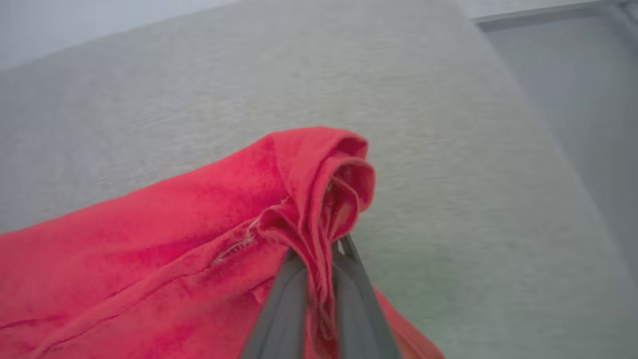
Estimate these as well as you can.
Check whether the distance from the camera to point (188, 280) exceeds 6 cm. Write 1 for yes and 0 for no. 1
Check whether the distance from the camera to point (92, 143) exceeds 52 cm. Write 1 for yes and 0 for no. 0
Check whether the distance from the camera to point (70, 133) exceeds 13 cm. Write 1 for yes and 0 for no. 1
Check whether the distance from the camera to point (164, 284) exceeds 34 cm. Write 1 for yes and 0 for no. 0
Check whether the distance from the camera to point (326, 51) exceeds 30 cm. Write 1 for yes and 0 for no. 0
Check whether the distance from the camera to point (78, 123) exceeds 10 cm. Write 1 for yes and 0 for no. 1
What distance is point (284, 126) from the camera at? 21.6 cm
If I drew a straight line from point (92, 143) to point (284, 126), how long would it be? 17.3 cm
